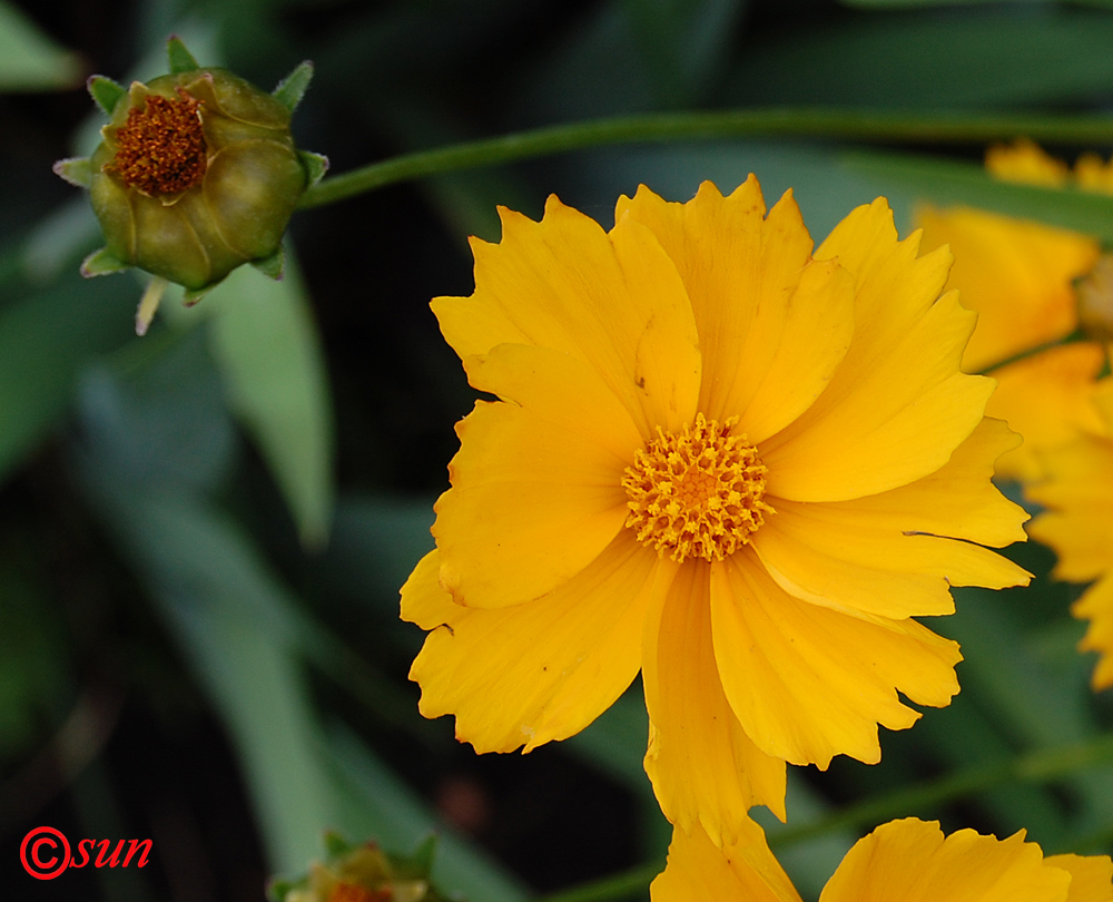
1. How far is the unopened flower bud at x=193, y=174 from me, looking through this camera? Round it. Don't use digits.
Five inches
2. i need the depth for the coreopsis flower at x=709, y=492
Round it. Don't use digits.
Six inches
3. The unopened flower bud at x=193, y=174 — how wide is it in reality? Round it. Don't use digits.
One inch
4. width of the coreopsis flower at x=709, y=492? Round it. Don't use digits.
Two inches
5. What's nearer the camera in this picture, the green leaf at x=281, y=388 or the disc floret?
The disc floret
